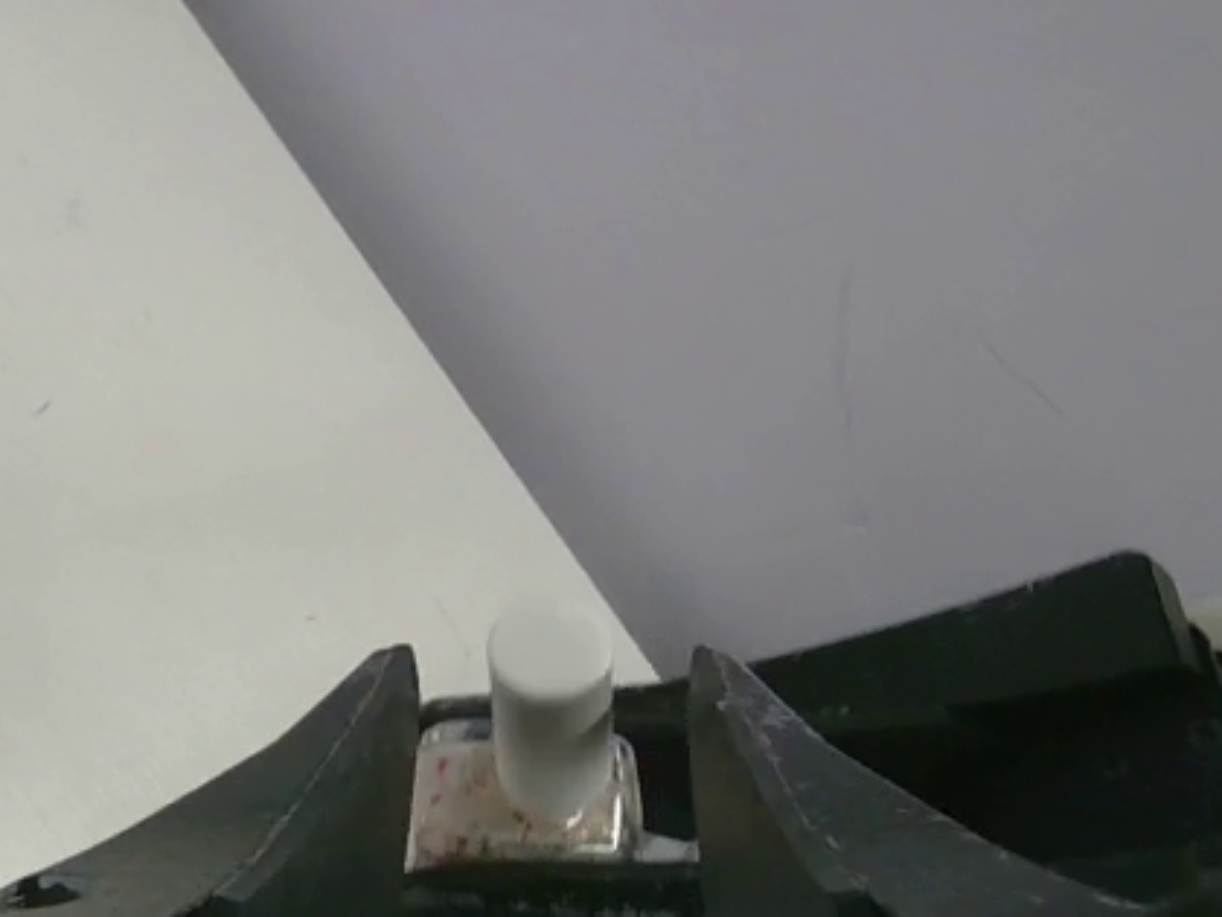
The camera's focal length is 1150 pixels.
What's the actual width across the white cap at (548, 653)? Reply in plain English.
=> The white cap at (548, 653) measures 1.5 cm across.
So how far away from us is the white cap at (548, 653) in this picture? Reply in plain English.
=> In camera coordinates, the white cap at (548, 653) has a depth of 14.2 cm.
